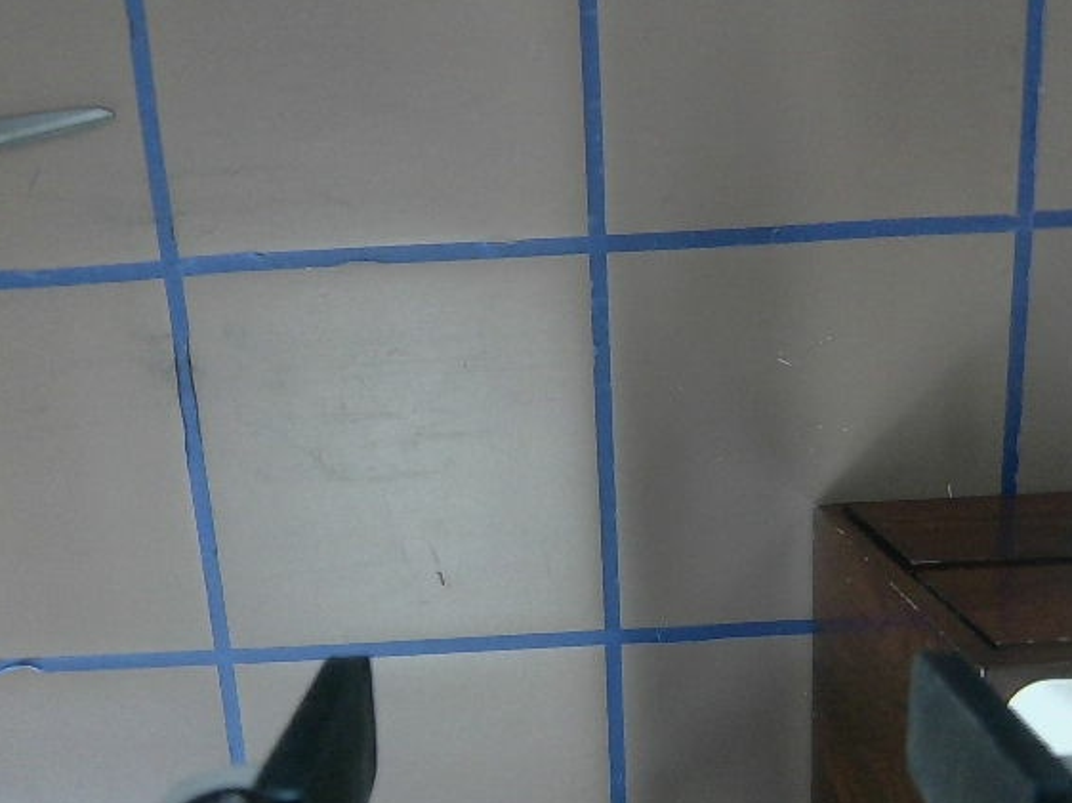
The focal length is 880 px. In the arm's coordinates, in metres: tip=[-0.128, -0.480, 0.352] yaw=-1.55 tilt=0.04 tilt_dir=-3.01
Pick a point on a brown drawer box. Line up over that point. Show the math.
Brown drawer box: at (1002, 592)
Going straight down, the gripper lands at: (587, 432)
Gap right in the image ≈ 0.187 m
Gap up in the image ≈ -0.058 m
Image right, in the arm's axes = (cos(yaw), sin(yaw)) = (cos(-1.55), sin(-1.55)) = (0.021, -1.000)
Image up, in the arm's axes = (-sin(yaw), cos(yaw)) = (1.000, 0.021)
Move = gap right × image right + gap up × image up = 0.187 × (0.021, -1.000) + (-0.058) × (1.000, 0.021) = (-0.054, -0.188) m
Target = tip + move = (-0.128, -0.480) + (-0.054, -0.188) = (-0.182, -0.668) m
Distance to move = √((-0.054)² + (-0.188)²) = 0.196 m
Lined up before the move (within 0.02 m)? 0.196 ≥ 0.02, so no
